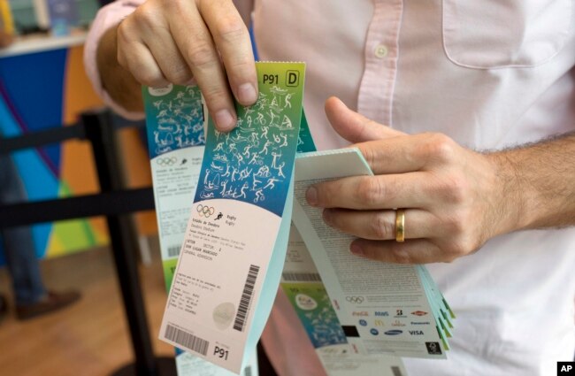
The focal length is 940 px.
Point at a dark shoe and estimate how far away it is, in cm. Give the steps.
Position in the image: (47, 304)
Edges: (16, 315), (79, 294)
Size in the image = sqrt((79 - 16)**2 + (315 - 294)**2) = 66 px
True size ~ 27.0 cm
Depth = focal length * true size / size in the image = 940 * 27.0 / 66 = 384.5 cm
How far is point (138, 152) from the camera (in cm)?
429.4
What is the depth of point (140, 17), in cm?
116.5
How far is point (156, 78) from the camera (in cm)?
117.8
